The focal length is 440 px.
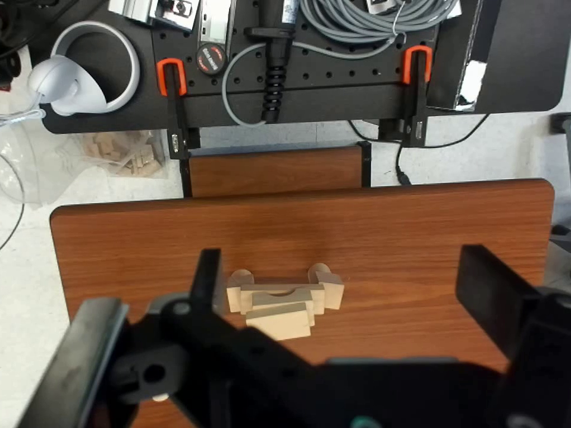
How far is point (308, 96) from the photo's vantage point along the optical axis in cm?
48.9

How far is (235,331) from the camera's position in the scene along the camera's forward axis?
0.096 metres

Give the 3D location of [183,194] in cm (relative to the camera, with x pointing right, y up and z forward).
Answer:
(-29.7, 5.8, 125.7)

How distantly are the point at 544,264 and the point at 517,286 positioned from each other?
489 millimetres

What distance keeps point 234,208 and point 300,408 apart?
0.450 meters

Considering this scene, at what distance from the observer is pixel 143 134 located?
1.178 meters

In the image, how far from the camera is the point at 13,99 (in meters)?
1.213

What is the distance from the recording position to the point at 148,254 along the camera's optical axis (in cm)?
53.0

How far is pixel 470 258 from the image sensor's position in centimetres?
15.4

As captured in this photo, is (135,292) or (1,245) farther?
(1,245)

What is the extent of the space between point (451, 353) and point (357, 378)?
1.820 ft

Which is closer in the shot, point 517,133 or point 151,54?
point 151,54

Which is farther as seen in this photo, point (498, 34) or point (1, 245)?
point (1, 245)

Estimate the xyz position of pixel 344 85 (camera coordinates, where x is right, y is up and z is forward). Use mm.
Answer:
(64, 142, 487)

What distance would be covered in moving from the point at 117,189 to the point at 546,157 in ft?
4.024

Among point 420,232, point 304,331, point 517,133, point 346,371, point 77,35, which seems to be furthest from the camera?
point 517,133

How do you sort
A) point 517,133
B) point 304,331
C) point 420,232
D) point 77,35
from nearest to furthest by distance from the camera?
point 304,331 → point 77,35 → point 420,232 → point 517,133

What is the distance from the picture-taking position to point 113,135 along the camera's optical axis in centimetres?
113.4

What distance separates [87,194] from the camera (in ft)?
4.111

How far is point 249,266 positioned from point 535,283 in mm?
356

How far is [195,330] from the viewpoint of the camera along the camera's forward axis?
0.336 feet

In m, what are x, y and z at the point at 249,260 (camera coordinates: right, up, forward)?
(-0.045, -0.057, 0.536)

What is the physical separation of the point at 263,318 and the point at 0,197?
48.91 inches
